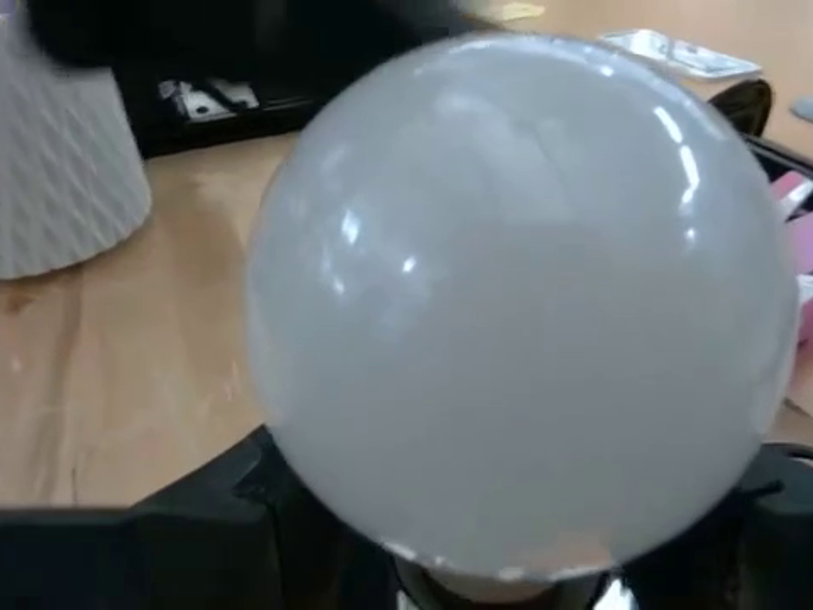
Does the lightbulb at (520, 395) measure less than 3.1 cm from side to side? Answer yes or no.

no

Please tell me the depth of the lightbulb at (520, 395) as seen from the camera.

5.3 cm

